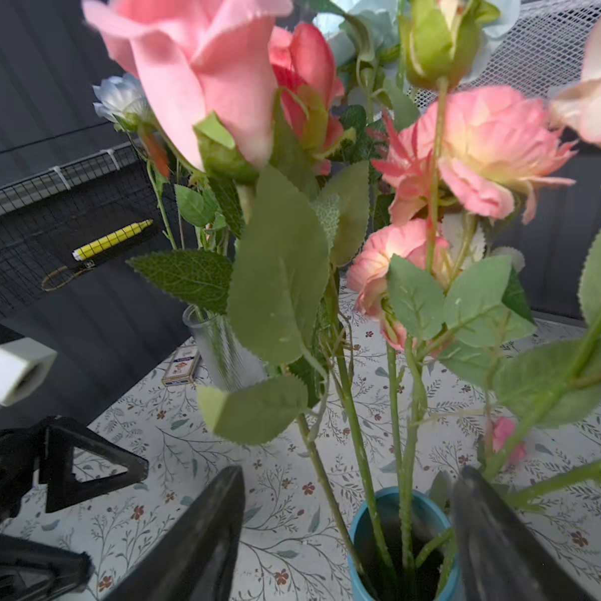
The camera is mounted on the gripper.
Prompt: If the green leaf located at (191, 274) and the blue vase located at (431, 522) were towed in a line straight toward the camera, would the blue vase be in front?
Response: No

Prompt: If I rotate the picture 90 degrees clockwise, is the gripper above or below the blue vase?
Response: Above

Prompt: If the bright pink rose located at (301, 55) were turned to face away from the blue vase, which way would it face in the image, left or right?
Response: Left

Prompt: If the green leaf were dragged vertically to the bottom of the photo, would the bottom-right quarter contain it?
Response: No

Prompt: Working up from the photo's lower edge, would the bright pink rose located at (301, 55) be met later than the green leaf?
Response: Yes

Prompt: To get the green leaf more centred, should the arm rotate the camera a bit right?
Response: No

